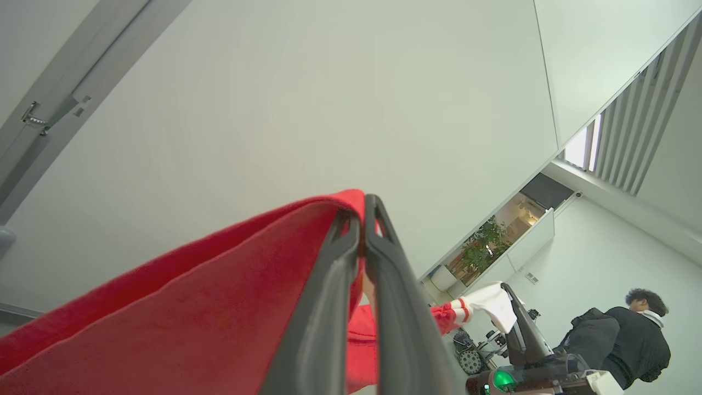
Tell me how far into the scene the point at (406, 50) sits, measured from the camera. [feet] Number only.
=> 1.5
How far away from the viewer does the point at (627, 190) sit? [feet] Number only.
=> 8.9
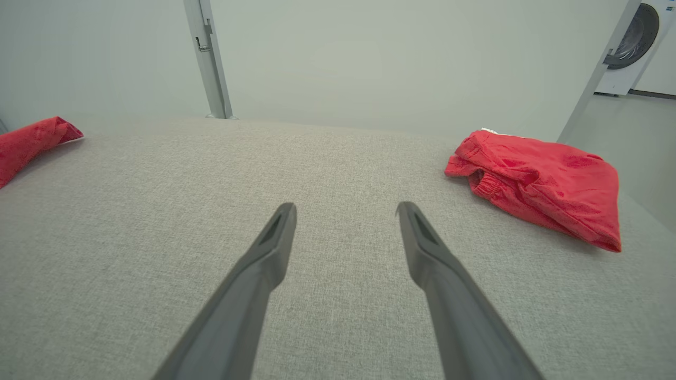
Tell me how far into the scene the point at (240, 69) sits, measured from the camera. [feet] Number only.
=> 2.2
How far away from the viewer does the point at (139, 169) sit? [feet] Number only.
=> 1.0
